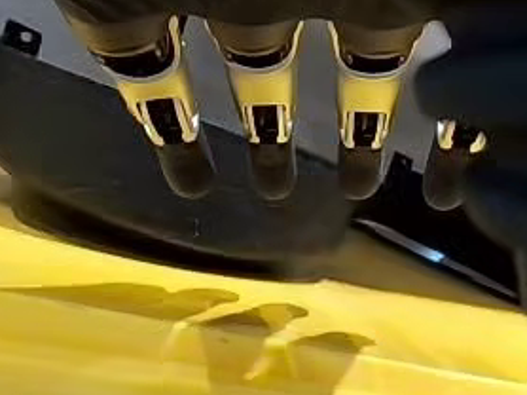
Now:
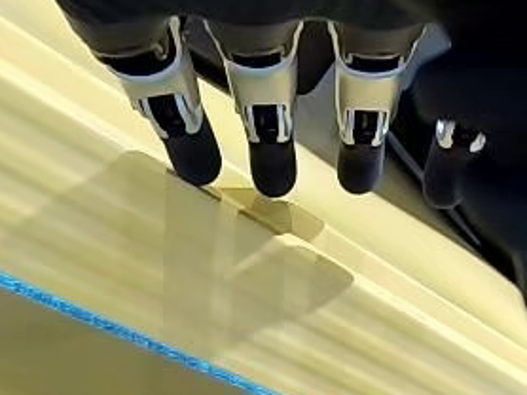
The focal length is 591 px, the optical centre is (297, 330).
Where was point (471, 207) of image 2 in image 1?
on the gripper
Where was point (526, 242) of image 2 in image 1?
on the gripper
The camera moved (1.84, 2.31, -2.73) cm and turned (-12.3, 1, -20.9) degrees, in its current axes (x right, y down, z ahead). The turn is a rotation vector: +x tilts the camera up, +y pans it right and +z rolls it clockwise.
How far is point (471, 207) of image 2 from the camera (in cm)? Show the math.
Match in image 1: it moves with the camera, so can't triangulate
Depth by eye ~ 6.9 cm
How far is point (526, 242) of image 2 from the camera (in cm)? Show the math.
Match in image 1: it moves with the camera, so can't triangulate
Depth by eye ~ 6.2 cm
